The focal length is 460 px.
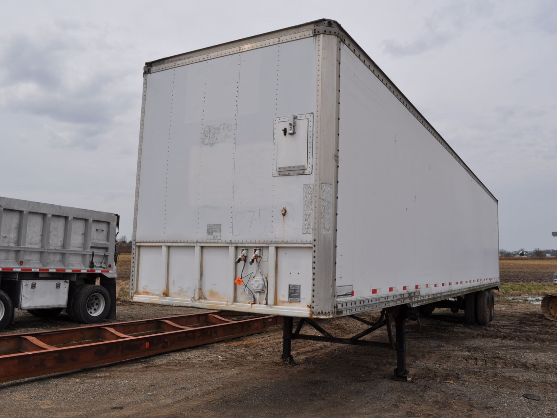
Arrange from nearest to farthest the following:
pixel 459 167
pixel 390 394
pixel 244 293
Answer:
1. pixel 244 293
2. pixel 390 394
3. pixel 459 167

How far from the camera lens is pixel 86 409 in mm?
5411

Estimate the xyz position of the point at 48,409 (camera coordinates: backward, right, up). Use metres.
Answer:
(-5.40, -2.68, -2.33)

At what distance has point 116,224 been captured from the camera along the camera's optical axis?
1316cm

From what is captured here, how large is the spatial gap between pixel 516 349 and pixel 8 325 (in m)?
11.3

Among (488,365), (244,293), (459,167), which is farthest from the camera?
(459,167)

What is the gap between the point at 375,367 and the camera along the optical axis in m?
7.76

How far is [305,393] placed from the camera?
6.14 metres

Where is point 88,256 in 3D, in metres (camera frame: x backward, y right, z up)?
(-12.25, -5.03, -1.27)

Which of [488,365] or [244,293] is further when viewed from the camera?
[488,365]

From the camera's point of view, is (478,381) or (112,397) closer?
(112,397)

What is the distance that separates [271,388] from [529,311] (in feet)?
46.7

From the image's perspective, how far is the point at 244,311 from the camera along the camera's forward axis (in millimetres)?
4976

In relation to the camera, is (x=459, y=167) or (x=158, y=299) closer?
(x=158, y=299)

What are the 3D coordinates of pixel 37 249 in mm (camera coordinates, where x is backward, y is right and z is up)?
(-10996, -5709, -972)

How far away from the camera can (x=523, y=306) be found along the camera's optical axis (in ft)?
61.6

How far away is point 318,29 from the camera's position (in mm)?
4889

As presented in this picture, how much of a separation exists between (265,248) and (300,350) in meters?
4.69

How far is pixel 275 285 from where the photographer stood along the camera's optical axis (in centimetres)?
480

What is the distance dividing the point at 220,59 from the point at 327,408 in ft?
14.6

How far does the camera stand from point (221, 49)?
560 cm

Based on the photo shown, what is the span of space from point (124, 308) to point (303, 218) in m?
12.7

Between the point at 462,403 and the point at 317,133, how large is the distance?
4.05 meters
